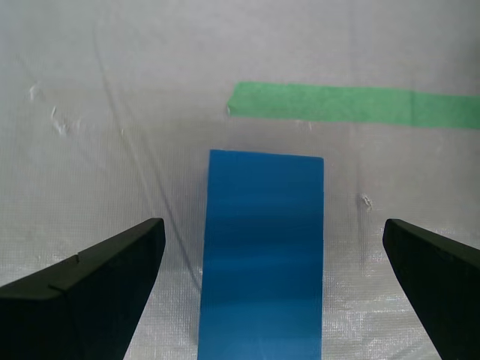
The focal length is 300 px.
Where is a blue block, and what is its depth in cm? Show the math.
Position in the image: (260, 311)
Endpoints: (204, 254), (322, 258)
Apparent span = sqrt((322 - 204)**2 + (258 - 254)**2) = 118 px
Real span ~ 3.9 cm
Depth = focal length * real span / apparent span = 300 * 3.9 / 118 = 9.9 cm
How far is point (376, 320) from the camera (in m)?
0.137
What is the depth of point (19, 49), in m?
0.134
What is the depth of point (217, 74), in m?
0.143
